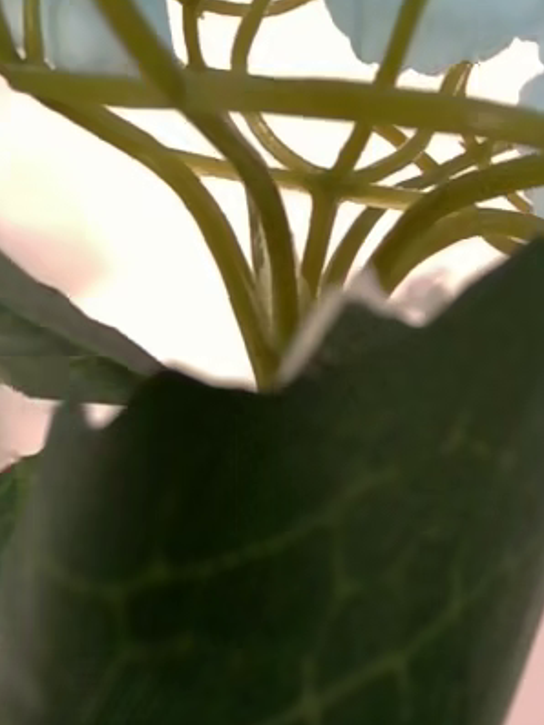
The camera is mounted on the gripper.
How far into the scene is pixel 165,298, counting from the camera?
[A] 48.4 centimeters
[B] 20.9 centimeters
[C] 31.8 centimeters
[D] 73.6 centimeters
[C] 31.8 centimeters
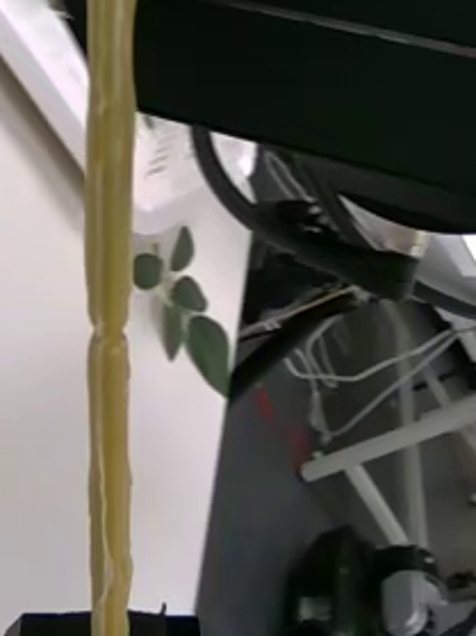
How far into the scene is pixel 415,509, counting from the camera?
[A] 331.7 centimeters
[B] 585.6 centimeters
[A] 331.7 centimeters
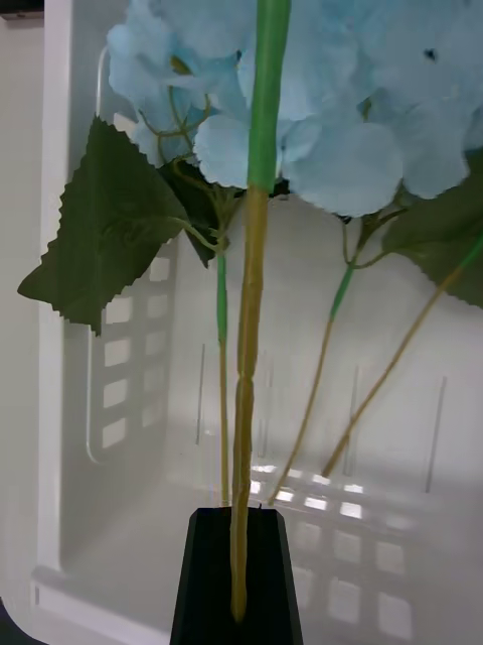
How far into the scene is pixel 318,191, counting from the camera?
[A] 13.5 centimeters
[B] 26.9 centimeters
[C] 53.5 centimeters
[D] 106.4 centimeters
[A] 13.5 centimeters
